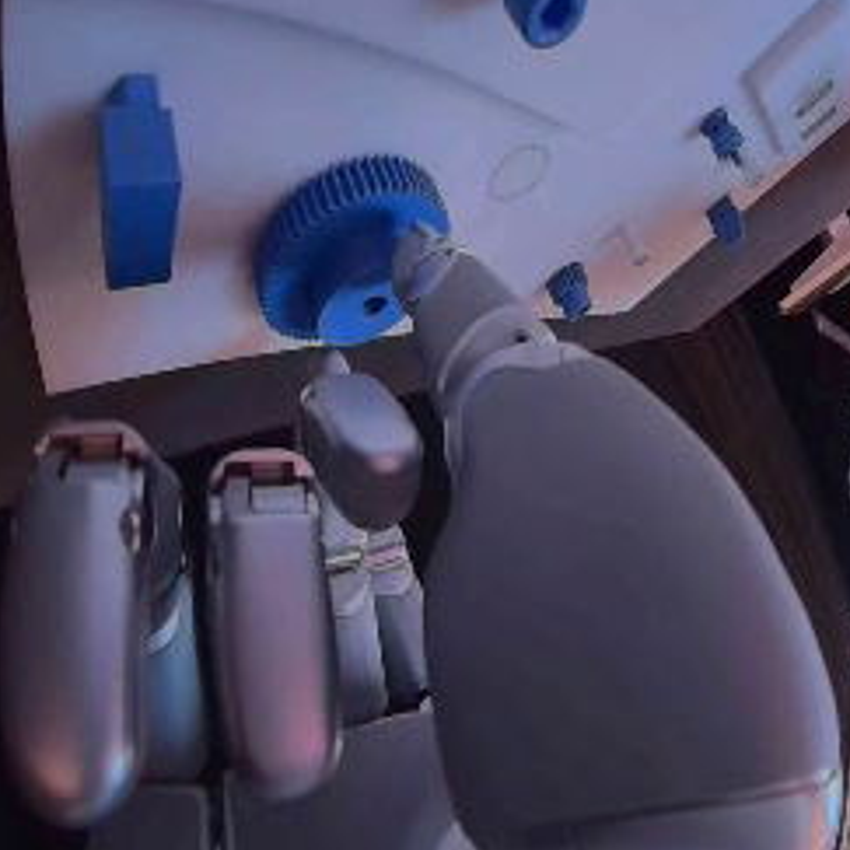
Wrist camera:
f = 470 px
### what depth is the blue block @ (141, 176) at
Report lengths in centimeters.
6.0 cm

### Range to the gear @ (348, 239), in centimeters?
12.1 cm

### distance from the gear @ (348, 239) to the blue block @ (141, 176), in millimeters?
66 mm

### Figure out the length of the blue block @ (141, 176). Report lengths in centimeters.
3.2 cm

